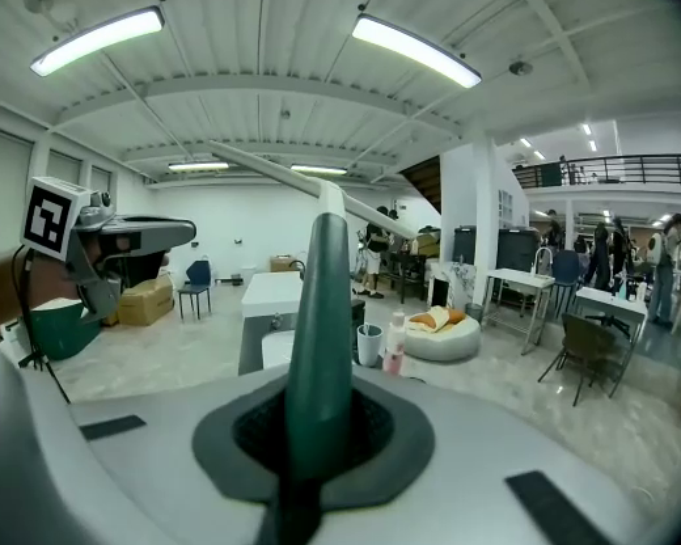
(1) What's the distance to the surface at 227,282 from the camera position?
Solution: about 4.657 m
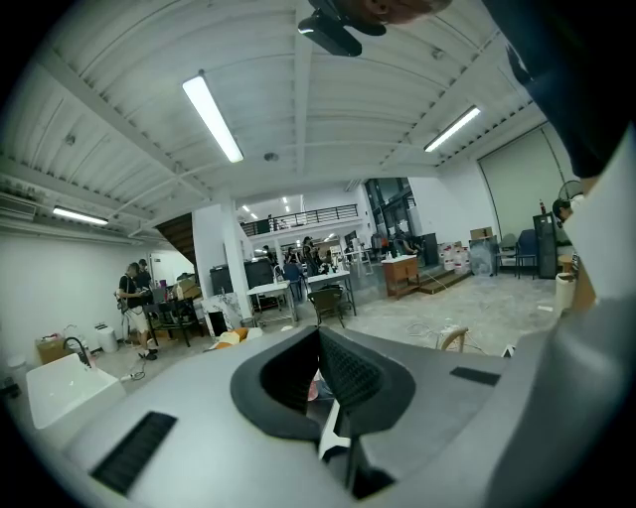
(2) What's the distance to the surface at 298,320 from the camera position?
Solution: about 2.869 m
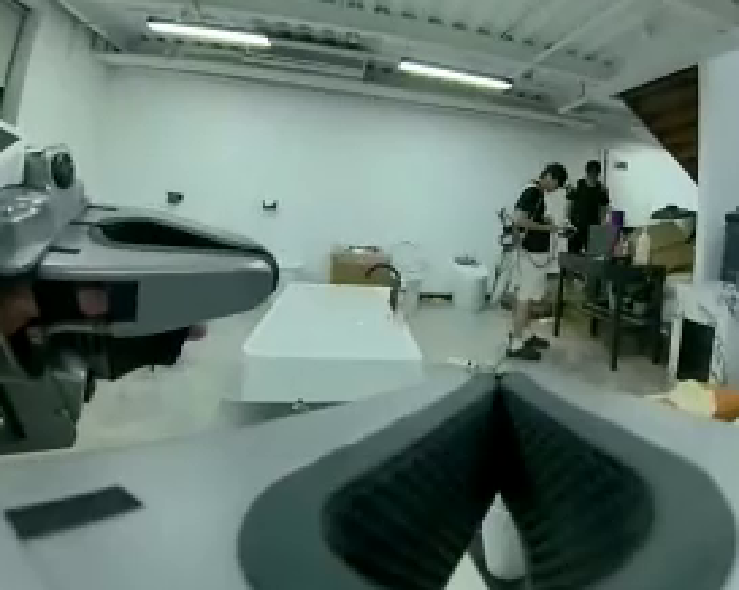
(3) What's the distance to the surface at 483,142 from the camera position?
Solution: about 5.033 m
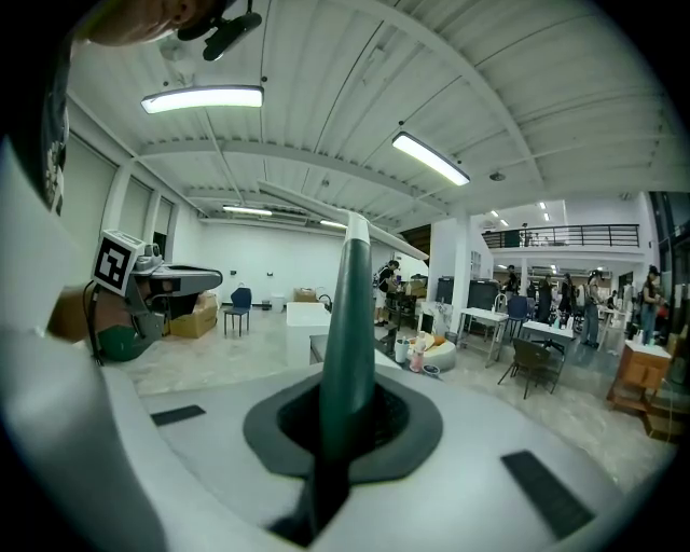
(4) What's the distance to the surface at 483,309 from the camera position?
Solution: about 2.587 m
